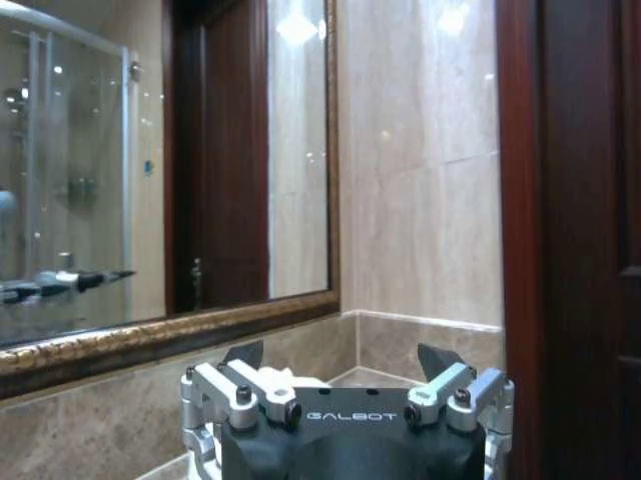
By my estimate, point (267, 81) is 1191mm from the camera.
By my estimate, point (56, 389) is 414mm from the camera.
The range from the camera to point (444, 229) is 800mm.
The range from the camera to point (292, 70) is 1129mm.
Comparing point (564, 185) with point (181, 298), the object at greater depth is point (181, 298).
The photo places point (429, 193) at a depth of 827mm.
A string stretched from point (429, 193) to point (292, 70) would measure 597mm.
